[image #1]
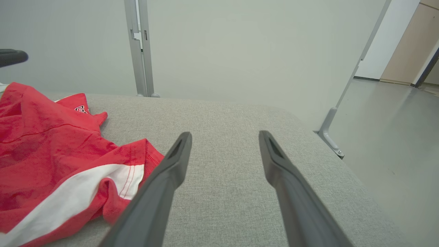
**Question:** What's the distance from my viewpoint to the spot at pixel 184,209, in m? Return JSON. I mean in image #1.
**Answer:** {"result_m": 0.207}

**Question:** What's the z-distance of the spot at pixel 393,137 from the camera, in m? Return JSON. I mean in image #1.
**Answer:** {"result_m": 1.665}

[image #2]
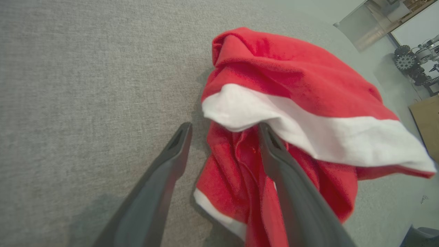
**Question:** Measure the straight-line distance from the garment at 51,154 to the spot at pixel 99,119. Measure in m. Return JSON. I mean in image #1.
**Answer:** {"result_m": 0.101}

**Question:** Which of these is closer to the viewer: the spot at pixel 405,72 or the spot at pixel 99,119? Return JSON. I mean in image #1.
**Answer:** {"result": "spot at pixel 99,119"}

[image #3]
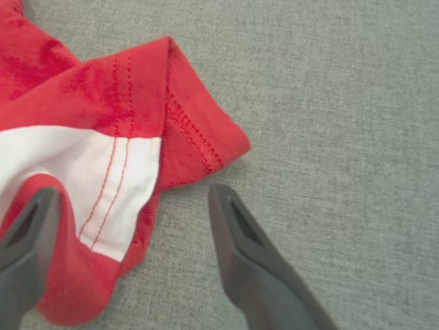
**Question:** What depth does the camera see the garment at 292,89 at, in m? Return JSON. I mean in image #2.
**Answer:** {"result_m": 0.094}

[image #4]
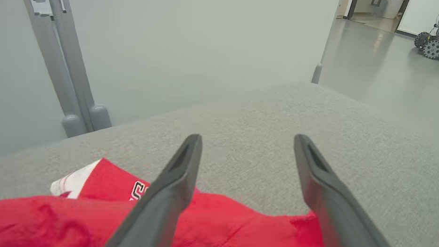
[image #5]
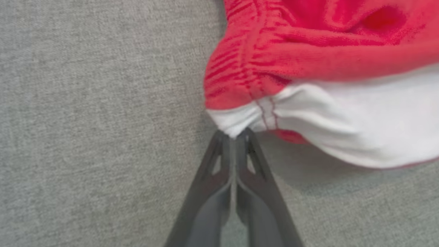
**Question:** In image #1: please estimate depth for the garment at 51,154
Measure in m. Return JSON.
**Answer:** {"result_m": 0.205}

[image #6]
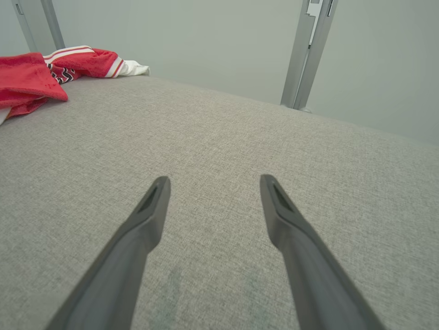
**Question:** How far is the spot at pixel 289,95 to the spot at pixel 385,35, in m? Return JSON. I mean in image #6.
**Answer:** {"result_m": 0.245}

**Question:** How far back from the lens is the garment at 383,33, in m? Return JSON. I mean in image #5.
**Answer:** {"result_m": 0.124}

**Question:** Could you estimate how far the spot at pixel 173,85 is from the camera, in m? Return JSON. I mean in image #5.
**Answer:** {"result_m": 0.133}

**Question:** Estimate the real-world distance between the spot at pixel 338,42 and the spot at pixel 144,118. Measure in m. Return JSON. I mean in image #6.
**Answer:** {"result_m": 0.512}

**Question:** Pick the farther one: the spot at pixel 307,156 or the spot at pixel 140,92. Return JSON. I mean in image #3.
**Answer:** {"result": "spot at pixel 307,156"}

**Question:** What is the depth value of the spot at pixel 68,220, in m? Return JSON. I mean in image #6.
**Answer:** {"result_m": 0.164}

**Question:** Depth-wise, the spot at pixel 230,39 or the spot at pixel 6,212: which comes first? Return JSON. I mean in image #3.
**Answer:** {"result": "spot at pixel 6,212"}

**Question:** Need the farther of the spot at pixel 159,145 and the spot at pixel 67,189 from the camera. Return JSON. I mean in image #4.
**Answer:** {"result": "spot at pixel 159,145"}

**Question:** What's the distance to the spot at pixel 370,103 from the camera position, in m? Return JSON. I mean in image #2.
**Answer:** {"result_m": 0.104}

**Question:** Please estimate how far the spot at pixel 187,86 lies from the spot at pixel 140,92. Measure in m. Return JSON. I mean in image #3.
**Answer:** {"result_m": 0.018}

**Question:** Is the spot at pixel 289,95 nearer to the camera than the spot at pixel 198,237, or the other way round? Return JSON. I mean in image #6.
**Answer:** {"result": "spot at pixel 198,237"}

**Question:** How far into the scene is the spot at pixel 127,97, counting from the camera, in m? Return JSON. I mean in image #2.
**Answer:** {"result_m": 0.115}

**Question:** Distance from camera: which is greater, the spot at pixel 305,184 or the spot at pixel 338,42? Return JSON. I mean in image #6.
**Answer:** {"result": "spot at pixel 338,42"}

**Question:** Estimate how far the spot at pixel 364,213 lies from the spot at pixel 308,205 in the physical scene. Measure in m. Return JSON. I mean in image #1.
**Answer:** {"result_m": 0.276}

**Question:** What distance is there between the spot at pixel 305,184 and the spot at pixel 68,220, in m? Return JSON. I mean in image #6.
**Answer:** {"result_m": 0.197}

